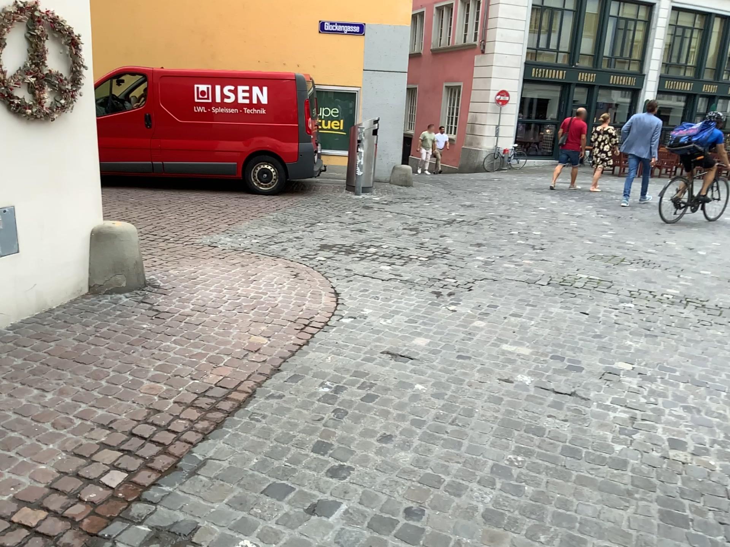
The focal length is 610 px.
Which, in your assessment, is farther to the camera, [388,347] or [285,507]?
[388,347]

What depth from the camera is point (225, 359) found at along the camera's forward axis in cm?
354

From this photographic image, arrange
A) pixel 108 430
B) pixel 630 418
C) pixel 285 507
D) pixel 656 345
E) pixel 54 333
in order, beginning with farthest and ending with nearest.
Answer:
pixel 656 345, pixel 54 333, pixel 630 418, pixel 108 430, pixel 285 507

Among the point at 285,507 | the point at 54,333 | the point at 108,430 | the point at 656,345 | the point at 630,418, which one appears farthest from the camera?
the point at 656,345

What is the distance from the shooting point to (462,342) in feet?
12.8

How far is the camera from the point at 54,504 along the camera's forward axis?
7.35 ft

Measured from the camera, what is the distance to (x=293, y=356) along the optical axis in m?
3.65

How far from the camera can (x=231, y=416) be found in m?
2.94

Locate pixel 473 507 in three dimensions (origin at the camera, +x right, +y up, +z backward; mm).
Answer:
(431, -881, -2287)

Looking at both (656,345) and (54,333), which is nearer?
(54,333)

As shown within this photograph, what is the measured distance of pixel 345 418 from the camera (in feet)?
9.59

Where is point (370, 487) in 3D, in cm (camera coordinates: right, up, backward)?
(5, -84, -239)

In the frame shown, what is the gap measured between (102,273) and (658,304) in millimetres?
4245

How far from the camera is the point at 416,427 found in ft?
9.34

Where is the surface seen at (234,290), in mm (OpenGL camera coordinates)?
(-970, -130, -4691)

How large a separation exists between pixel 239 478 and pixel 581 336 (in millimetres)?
2577

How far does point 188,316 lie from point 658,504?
2.99m

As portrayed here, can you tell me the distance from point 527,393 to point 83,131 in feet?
11.0

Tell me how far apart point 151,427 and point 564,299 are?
335cm

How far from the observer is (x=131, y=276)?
4.48 m

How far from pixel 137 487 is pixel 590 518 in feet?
5.66

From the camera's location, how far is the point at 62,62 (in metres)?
3.88
